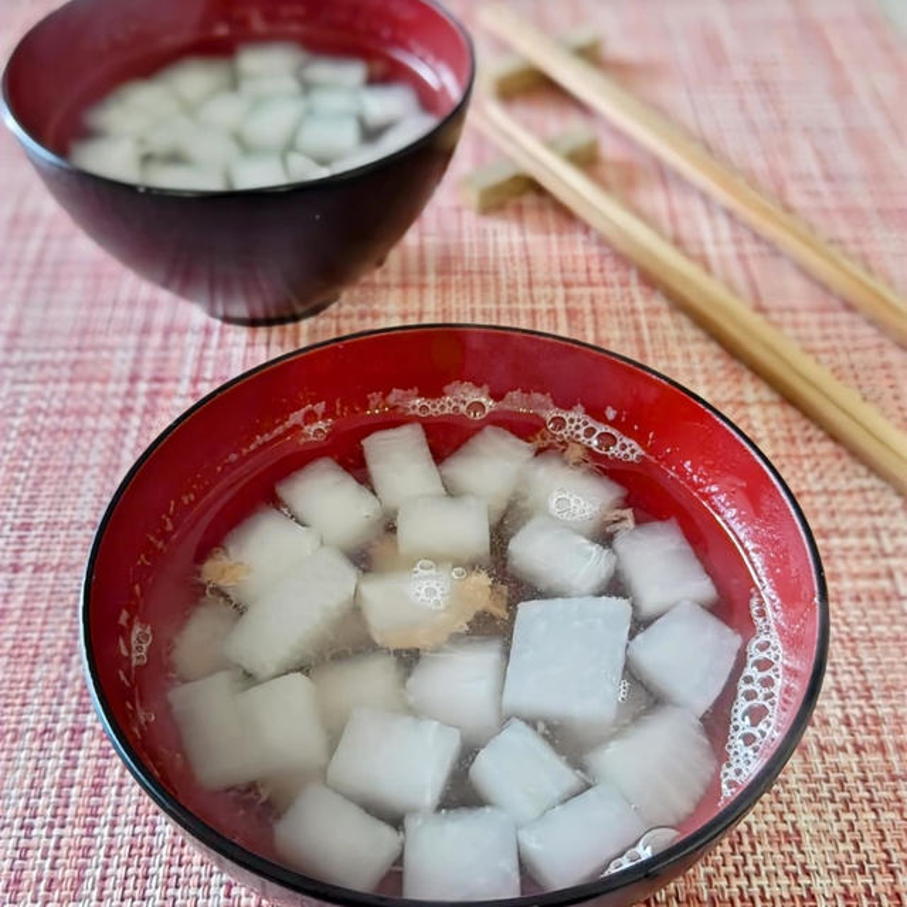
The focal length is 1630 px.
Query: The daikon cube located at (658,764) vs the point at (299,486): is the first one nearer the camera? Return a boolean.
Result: true
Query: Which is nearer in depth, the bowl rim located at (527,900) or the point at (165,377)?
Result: bowl rim located at (527,900)
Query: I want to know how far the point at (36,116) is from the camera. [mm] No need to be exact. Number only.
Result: 382
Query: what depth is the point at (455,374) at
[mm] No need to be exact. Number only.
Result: 330
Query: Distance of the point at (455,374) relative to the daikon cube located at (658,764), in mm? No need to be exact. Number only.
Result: 92
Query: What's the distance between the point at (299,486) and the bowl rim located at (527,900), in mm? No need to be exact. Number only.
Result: 118
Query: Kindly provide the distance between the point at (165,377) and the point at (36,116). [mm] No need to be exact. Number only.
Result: 68
